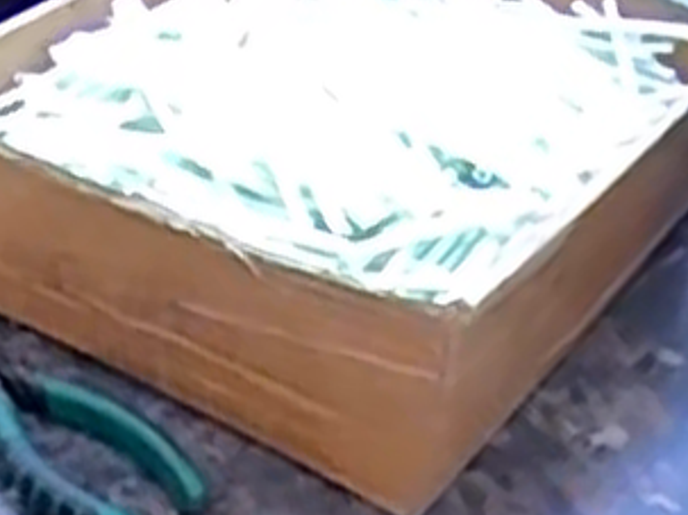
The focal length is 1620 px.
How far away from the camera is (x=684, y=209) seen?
2.484 feet

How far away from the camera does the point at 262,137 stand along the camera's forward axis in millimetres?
596

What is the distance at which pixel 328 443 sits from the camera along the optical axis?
1.853ft

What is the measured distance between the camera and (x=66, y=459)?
570 millimetres

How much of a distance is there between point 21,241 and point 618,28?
316 mm

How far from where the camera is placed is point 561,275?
0.593 m

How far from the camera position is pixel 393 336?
20.74 inches

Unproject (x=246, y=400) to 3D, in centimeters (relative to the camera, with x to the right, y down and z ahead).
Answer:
(-3.5, 5.0, 57.7)

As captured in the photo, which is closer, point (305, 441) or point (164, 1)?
point (305, 441)

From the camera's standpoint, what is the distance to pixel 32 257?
1.958 feet

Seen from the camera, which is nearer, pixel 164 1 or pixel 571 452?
pixel 571 452

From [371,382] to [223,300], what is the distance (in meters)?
0.060

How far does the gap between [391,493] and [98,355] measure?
0.129m

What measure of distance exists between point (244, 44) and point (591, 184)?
15.7 centimetres

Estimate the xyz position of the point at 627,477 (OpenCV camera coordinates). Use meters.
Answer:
(0.104, 0.081, 0.604)

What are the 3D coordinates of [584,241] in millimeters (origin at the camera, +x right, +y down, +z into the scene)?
(88, -6, 596)

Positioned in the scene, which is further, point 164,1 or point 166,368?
point 164,1

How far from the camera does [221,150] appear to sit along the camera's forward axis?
0.594 m

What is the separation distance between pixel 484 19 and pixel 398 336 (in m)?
0.296

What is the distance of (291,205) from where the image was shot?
1.876 feet

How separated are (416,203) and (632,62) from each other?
209 mm
